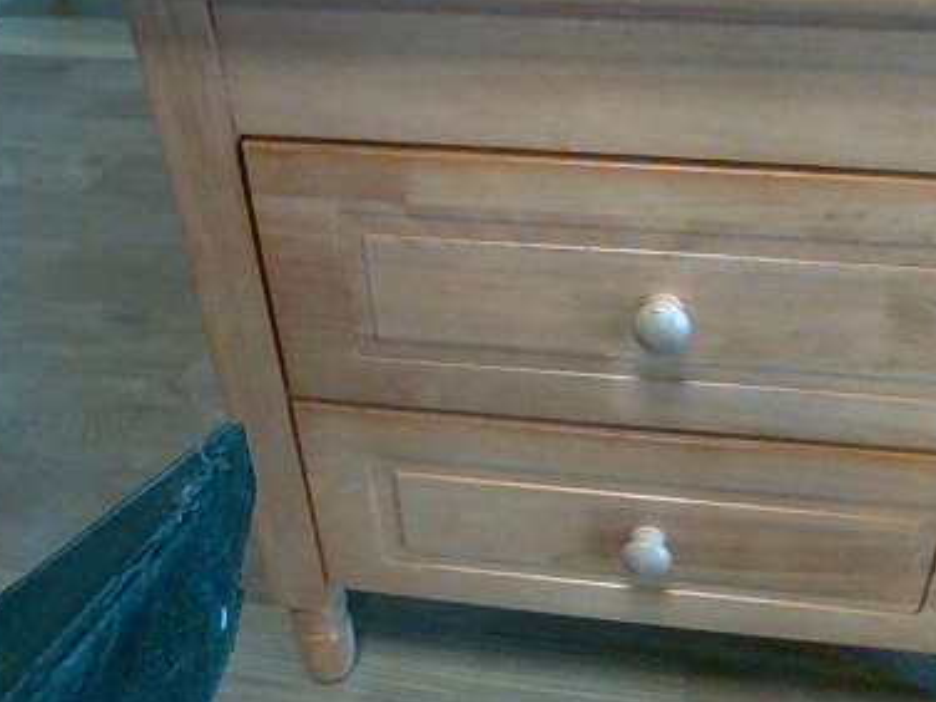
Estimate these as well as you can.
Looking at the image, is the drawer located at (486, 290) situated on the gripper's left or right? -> left
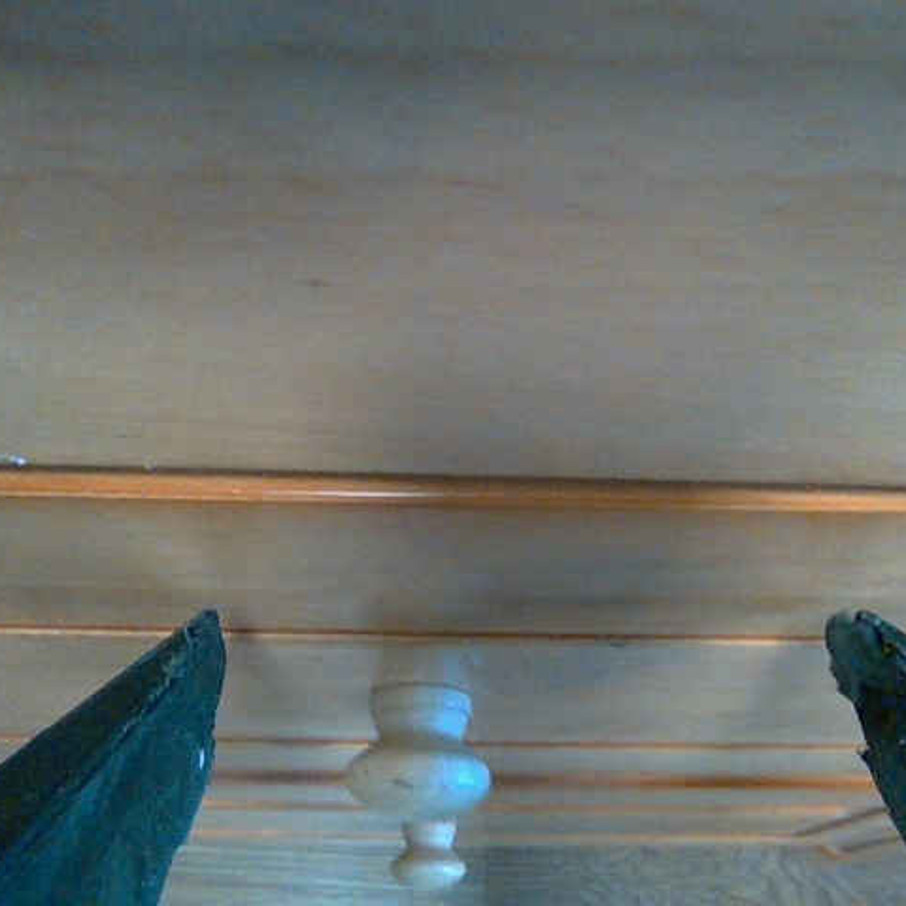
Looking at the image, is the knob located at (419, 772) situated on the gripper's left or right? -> left
